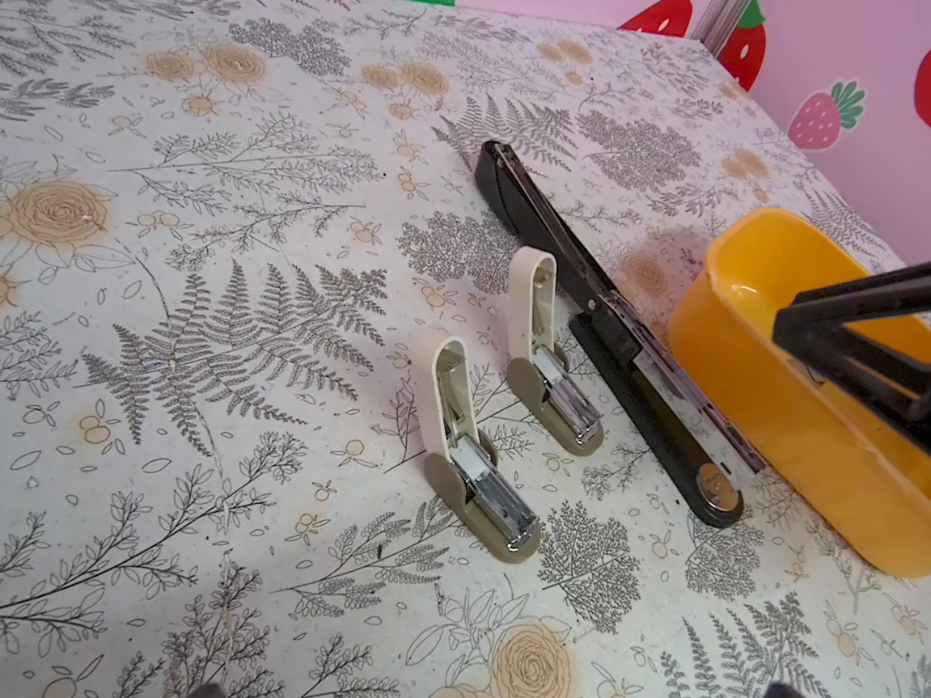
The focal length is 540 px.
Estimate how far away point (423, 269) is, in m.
0.343
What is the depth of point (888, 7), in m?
0.609
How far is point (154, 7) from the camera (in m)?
0.381
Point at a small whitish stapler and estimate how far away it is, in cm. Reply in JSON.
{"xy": [463, 474], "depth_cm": 25.6}
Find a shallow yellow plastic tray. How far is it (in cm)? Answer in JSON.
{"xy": [927, 518], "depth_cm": 30.3}
